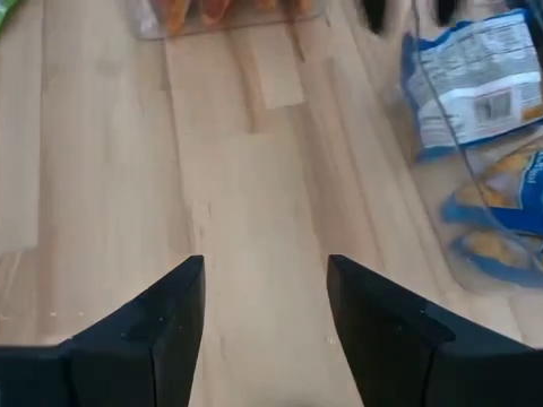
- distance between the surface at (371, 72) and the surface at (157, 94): 23 cm
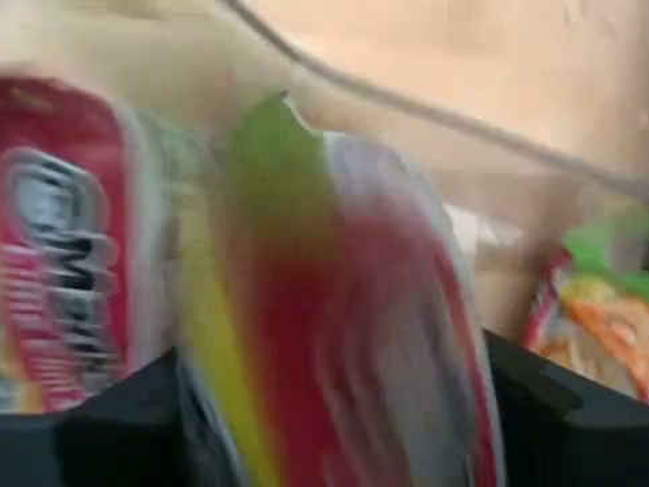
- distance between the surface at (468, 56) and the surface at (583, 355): 13 cm
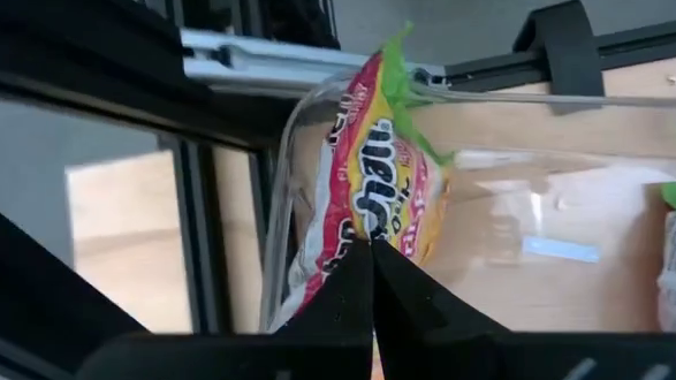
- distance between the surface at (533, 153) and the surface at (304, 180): 14 cm
